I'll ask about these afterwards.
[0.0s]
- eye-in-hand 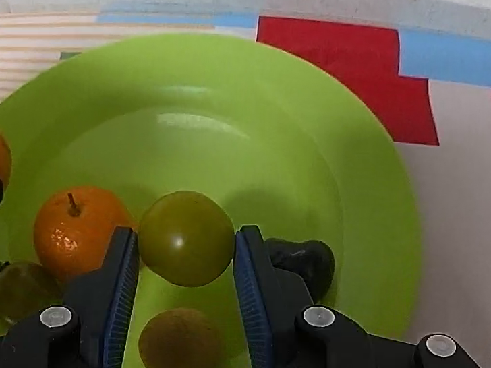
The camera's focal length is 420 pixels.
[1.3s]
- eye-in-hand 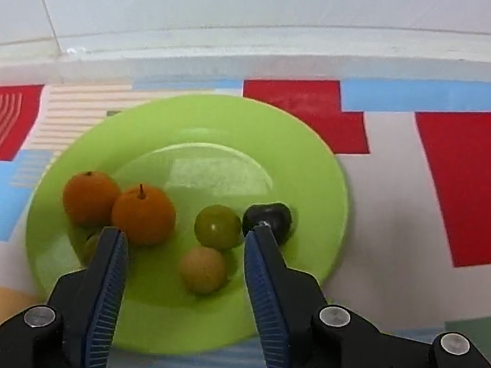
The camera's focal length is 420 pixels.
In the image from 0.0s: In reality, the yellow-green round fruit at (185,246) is 2.8 centimetres wide.
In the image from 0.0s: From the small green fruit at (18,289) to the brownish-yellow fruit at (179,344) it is 6.3 centimetres.
